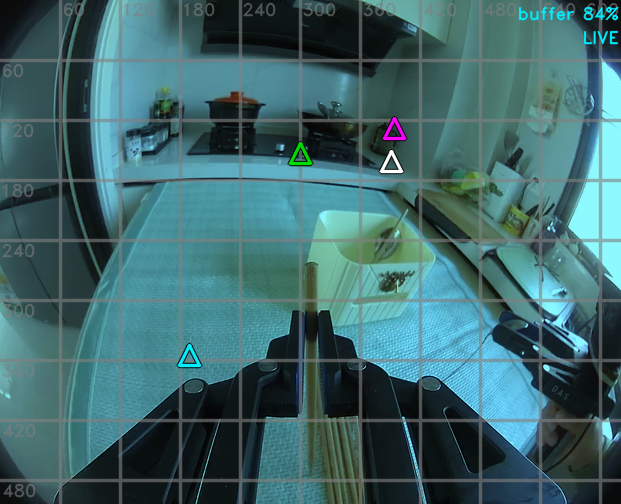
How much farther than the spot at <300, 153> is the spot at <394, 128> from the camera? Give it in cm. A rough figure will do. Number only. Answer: 30
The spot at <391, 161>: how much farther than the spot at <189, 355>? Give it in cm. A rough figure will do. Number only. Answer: 87
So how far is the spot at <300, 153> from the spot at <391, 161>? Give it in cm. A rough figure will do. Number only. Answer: 56
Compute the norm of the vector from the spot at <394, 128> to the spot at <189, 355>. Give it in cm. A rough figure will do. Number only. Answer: 138
